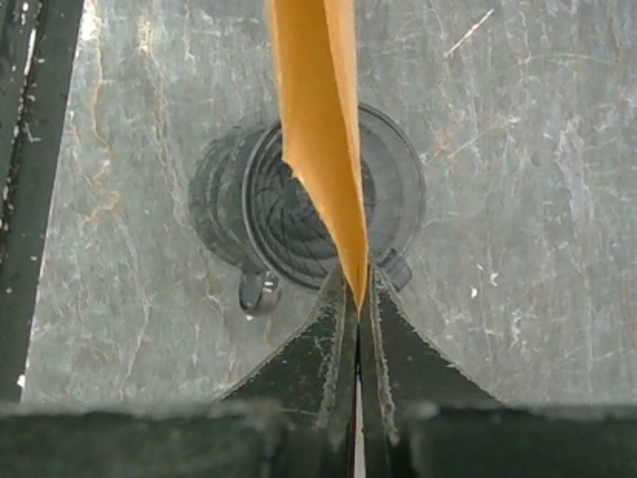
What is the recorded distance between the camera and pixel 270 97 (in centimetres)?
51.7

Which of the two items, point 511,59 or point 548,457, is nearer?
point 548,457

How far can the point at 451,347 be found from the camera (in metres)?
0.587

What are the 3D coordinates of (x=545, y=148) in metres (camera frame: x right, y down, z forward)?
(0.215, -0.085, 0.611)

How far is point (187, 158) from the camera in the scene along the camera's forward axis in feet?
1.633

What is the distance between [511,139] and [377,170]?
0.256 metres

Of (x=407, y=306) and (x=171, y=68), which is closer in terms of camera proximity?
(x=171, y=68)

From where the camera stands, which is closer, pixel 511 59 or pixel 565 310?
pixel 511 59

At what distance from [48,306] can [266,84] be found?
224 mm

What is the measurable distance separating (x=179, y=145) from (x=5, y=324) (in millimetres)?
170

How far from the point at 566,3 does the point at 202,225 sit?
403 millimetres

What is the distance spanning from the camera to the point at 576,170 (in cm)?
62.5

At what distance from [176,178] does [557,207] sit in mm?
355

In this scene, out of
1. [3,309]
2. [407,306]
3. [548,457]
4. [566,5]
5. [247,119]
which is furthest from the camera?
[566,5]

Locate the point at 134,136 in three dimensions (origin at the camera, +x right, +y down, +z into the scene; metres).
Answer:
(-0.131, -0.074, 0.484)

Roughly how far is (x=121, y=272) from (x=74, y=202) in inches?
2.29

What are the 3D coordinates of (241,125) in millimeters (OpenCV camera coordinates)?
(-58, -87, 510)

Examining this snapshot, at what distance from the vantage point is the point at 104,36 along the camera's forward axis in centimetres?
47.3

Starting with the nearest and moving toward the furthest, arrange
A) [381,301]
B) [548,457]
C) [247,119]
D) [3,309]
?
[548,457] → [381,301] → [3,309] → [247,119]

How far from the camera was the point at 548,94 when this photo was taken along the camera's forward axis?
60.9cm

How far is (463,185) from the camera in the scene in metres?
0.582

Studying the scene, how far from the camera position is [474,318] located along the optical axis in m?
0.594

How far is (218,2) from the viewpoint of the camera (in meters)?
0.498
